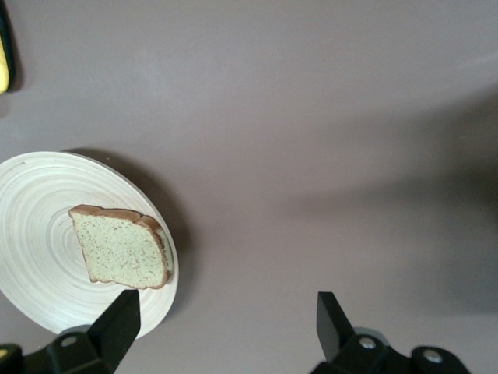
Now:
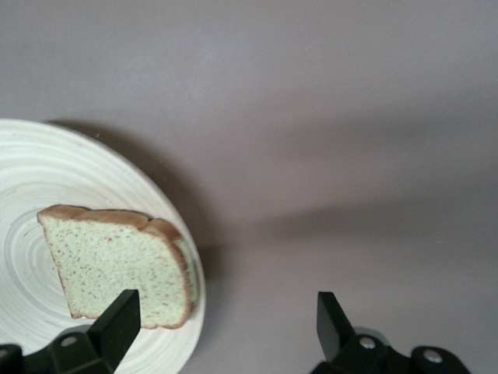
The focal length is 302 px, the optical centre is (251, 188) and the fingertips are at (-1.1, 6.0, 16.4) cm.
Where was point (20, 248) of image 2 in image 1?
[56, 234]
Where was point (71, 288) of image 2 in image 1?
[91, 261]
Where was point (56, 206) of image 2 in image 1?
[81, 205]
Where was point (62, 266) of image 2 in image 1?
[84, 246]
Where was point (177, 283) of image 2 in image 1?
[158, 257]
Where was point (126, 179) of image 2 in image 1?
[125, 190]
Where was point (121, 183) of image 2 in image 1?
[123, 192]
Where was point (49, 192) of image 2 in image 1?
[76, 196]
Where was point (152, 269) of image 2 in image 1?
[142, 248]
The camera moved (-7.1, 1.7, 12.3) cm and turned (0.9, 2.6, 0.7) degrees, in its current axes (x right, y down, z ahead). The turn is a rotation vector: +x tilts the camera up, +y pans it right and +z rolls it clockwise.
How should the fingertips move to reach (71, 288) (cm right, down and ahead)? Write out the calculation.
Same point in image 1: (91, 261)
Lens distortion: small
With the camera's turn undone = (91, 261) rotated by (-0.9, -2.6, -0.7) degrees = (73, 270)
Shift in y = 270 - 288 = -18 px
Pixels from centre = 270 - 188 = 82 px
Depth = (focal length * move down - pixels from centre * move ahead) / shift = (302 * 1.7 - 82 * 12.3) / (-18) = (513.4 - 1008.6) / (-18) = -495.2 / (-18) = 27.5 cm
Right of the camera: about -16.5 cm
Down from the camera: about 9.3 cm
From the fingertips = (right, down, depth) - fingertips = (-16.5, 9.3, 27.5) - (-1.1, 6.0, 16.4) = (-15.4, 3.3, 11.1) cm
Would the fingertips close on that exact spot? no
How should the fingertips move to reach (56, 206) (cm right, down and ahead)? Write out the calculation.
Same point in image 1: (81, 205)
Lens distortion: small
With the camera's turn undone = (81, 205) rotated by (-0.9, -2.6, -0.7) degrees = (63, 213)
Shift in x = 63 - 56 = 7 px, too small to triangulate
Depth by eye: about 27.3 cm
Right of the camera: about -17.8 cm
Down from the camera: about 1.6 cm
From the fingertips = (right, down, depth) - fingertips = (-17.8, 1.6, 27.3) - (-1.1, 6.0, 16.4) = (-16.7, -4.4, 10.9) cm
Would the fingertips close on that exact spot? no
